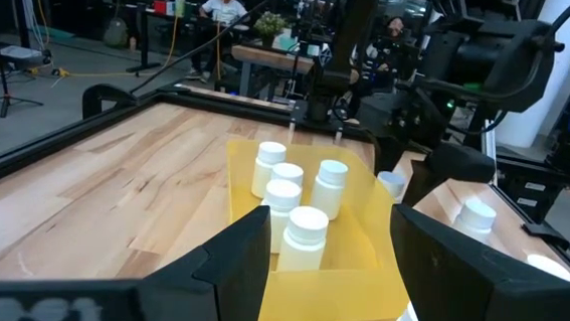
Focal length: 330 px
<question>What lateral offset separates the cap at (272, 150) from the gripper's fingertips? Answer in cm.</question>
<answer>5.3 centimetres to the left</answer>
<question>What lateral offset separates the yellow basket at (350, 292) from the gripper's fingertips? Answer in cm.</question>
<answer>2.6 centimetres to the right</answer>
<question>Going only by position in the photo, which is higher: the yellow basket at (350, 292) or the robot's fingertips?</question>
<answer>the robot's fingertips</answer>
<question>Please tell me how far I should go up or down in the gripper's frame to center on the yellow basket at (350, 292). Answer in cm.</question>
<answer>13.0 centimetres down</answer>
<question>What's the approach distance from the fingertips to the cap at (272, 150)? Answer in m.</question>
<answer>0.306 metres</answer>
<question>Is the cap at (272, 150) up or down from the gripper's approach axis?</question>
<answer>down</answer>
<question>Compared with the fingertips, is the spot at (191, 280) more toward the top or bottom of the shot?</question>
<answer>bottom</answer>
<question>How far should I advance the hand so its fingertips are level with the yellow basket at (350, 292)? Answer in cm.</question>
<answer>11.3 centimetres</answer>
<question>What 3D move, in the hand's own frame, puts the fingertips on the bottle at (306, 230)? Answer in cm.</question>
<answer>1.0 centimetres to the left, 9.3 centimetres down, 14.5 centimetres forward</answer>
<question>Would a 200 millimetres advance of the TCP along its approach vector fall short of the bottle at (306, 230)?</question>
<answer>no</answer>
